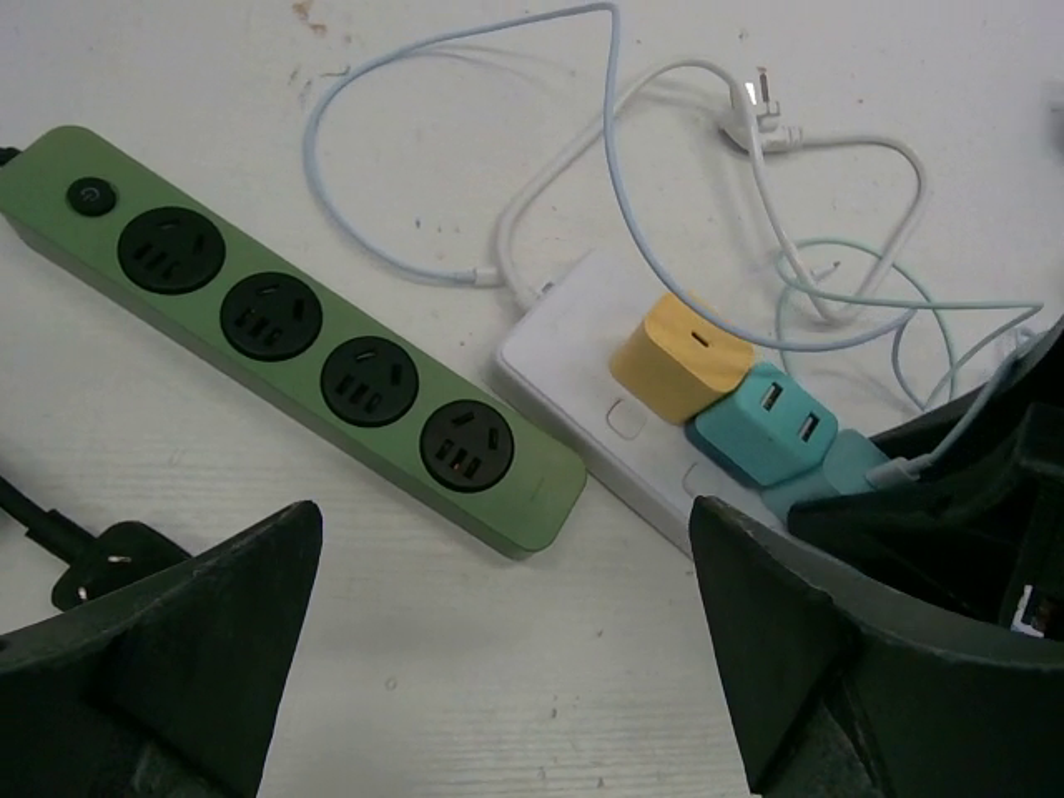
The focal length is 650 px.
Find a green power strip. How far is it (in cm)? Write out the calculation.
Location: (316, 333)
Endpoints: (253, 388), (320, 285)
Size in the image = √((320 − 253)² + (388 − 285)²) = 123 px
Physical size ≈ 4.7 cm
Depth = focal length × physical size ÷ size in the image = 650 × 4.7 ÷ 123 = 24.8 cm
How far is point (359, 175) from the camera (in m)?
0.304
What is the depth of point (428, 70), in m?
0.331
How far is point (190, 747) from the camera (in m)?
0.090
